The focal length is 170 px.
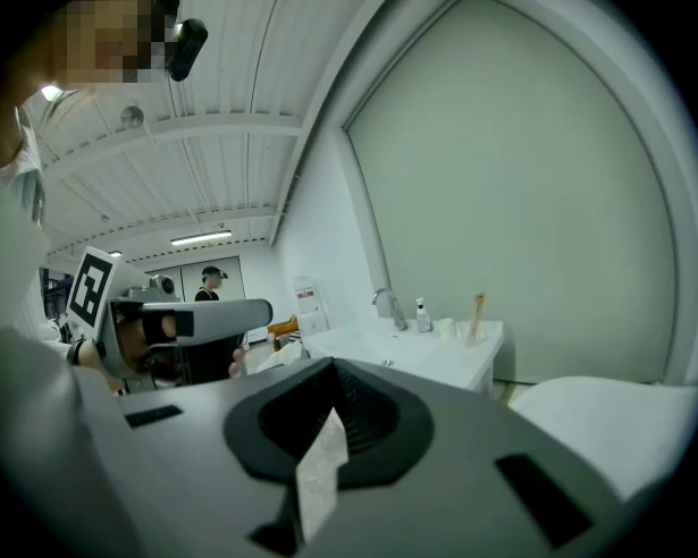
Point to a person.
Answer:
(212, 281)

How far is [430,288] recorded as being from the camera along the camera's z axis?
3.146ft

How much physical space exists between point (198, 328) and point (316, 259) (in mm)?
2000

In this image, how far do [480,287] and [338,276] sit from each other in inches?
45.28

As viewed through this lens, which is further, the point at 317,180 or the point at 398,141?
the point at 317,180

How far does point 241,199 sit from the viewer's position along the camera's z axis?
240.9 centimetres

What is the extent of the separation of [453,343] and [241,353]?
0.712 m

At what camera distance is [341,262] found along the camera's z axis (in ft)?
4.986

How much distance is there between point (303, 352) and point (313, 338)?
2.594 ft

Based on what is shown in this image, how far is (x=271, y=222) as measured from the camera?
147.44 inches

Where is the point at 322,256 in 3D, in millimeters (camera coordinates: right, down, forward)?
(-286, -243, 1854)

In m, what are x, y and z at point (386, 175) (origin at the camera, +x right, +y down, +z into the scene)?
(0.264, -0.720, 1.073)

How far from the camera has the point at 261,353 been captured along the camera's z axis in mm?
3193

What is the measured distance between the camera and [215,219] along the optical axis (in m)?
2.448

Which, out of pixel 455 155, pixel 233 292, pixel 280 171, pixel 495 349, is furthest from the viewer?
pixel 233 292

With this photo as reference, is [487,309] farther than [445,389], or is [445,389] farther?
[487,309]

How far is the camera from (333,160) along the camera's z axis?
4.305 feet

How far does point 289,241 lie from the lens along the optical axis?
10.189 ft
